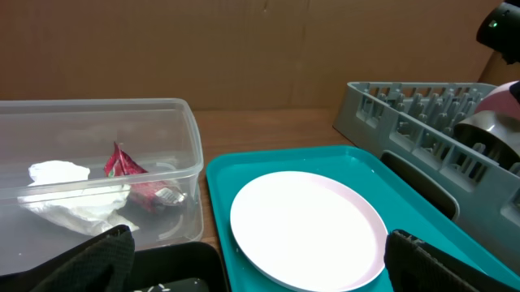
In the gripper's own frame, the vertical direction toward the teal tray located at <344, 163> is down.
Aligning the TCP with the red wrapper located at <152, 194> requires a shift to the left.
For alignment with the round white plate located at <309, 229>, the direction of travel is right.
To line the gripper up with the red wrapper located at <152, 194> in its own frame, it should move 100 millimeters left and 75 millimeters down.
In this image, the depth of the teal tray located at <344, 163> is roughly 471 millimeters.
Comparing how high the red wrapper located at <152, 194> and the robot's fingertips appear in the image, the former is higher.
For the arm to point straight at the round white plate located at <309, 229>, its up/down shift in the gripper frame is 159 millimeters down.
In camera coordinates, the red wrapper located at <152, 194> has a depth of 245 millimeters.
